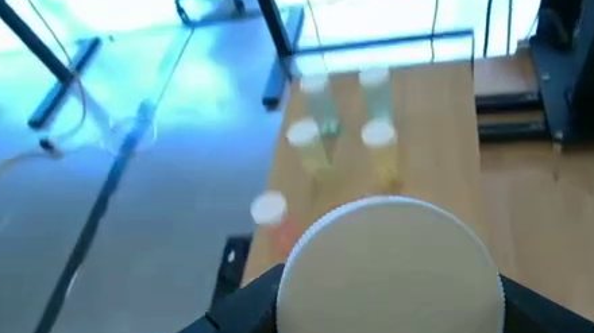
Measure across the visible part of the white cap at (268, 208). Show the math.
True size: about 2.5 cm
Edges: (251, 208), (285, 208)
Size in the image = 285 - 251 = 34 px
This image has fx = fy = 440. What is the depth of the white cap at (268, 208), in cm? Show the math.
Depth = focal length * true size / size in the image = 440 * 2.5 / 34 = 32.4 cm
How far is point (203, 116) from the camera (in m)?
2.033
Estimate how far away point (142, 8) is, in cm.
277.1
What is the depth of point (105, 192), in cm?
184.8
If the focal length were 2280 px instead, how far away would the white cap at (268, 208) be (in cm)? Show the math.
Depth = focal length * true size / size in the image = 2280 * 2.5 / 34 = 167.6 cm
